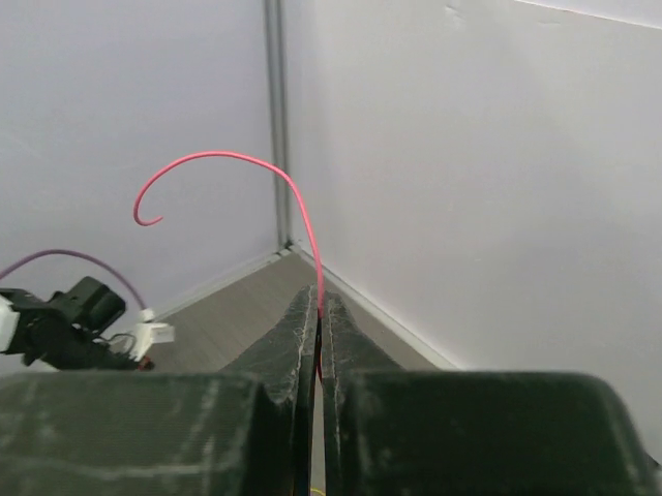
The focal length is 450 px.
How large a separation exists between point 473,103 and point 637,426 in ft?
1.58

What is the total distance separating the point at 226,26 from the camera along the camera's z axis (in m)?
0.77

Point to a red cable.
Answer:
(307, 221)

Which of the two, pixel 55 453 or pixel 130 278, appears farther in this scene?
pixel 130 278

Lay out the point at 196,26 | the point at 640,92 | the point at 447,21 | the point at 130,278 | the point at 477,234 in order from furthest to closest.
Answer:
the point at 130,278 → the point at 196,26 → the point at 477,234 → the point at 447,21 → the point at 640,92

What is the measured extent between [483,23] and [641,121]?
0.21 metres

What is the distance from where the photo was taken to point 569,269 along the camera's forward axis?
58.0 centimetres

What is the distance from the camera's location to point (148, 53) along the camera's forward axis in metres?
0.70

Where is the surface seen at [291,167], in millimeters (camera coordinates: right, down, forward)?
(-88, -177, 988)

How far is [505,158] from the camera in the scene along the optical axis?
0.59 meters

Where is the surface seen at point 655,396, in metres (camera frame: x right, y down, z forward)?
(0.406, 0.186, 0.556)

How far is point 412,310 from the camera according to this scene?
86.0 cm

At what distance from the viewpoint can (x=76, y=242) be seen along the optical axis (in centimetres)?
77.4

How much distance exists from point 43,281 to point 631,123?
88.9cm

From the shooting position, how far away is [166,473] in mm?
30

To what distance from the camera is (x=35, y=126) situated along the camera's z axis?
2.131 feet

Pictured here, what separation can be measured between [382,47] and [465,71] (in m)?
0.15

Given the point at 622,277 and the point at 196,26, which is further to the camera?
the point at 196,26
